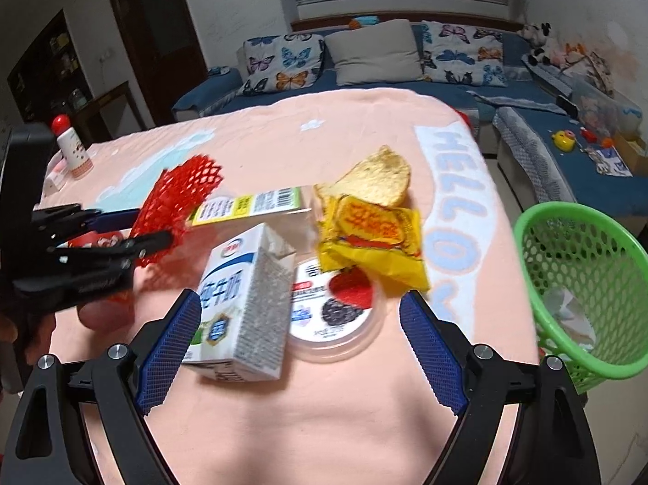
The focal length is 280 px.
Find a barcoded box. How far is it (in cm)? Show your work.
Position in the image: (252, 208)
Edge pixels: (191, 230), (315, 219)
Apparent size = sqrt((315 - 191)^2 + (230 - 219)^2) = 124 px
True size ≈ 11.1 cm
Depth = focal length * true size / apparent size = 280 * 11.1 / 124 = 25.1 cm
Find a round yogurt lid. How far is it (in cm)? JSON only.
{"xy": [335, 311], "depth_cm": 19.3}
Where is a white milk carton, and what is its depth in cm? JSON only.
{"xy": [247, 302], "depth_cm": 16.1}
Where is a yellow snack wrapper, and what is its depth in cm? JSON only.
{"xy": [376, 237], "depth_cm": 20.7}
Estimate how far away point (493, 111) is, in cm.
116.0
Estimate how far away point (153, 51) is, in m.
2.26
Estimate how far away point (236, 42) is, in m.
1.94
